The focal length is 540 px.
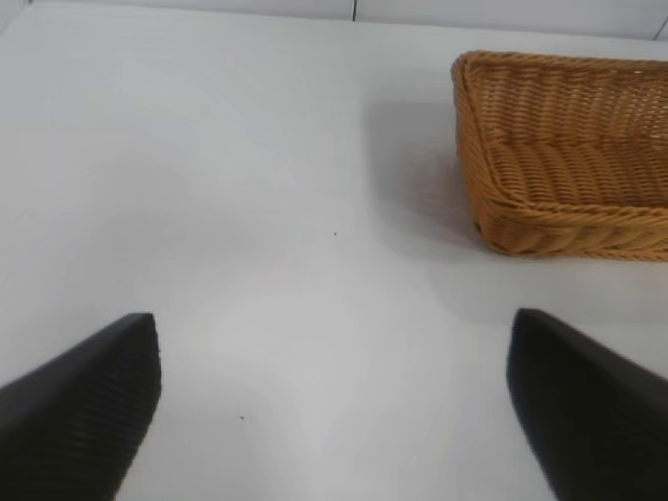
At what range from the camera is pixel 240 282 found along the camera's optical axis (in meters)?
0.42

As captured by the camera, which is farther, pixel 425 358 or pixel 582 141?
pixel 582 141

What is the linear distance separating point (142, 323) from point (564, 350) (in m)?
0.08

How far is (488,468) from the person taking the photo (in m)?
0.35

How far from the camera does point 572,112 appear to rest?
0.53m

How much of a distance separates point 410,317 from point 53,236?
289mm

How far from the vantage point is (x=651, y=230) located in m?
0.40

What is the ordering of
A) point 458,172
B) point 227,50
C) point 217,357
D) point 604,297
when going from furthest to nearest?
point 227,50
point 458,172
point 604,297
point 217,357

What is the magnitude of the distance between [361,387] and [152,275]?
18.1cm

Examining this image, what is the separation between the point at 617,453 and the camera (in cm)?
8.3

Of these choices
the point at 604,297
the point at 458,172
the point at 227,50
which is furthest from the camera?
the point at 227,50

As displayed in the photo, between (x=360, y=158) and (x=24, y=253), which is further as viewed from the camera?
(x=360, y=158)

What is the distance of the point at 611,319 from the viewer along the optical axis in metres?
0.43

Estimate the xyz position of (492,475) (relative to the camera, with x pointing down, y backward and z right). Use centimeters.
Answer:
(15.6, -35.3, 9.9)

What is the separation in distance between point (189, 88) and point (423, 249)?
30.1cm

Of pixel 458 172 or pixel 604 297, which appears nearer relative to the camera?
pixel 604 297

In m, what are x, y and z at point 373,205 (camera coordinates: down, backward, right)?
(-0.028, -0.481, 0.030)

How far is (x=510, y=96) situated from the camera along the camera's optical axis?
1.679ft

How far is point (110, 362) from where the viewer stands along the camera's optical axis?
0.10 metres

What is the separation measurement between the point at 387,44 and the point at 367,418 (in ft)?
1.49

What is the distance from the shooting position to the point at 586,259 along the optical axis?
0.46 metres

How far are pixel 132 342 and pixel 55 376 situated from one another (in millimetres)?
20

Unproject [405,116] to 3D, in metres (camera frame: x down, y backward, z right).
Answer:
(-0.125, -0.565, 0.069)
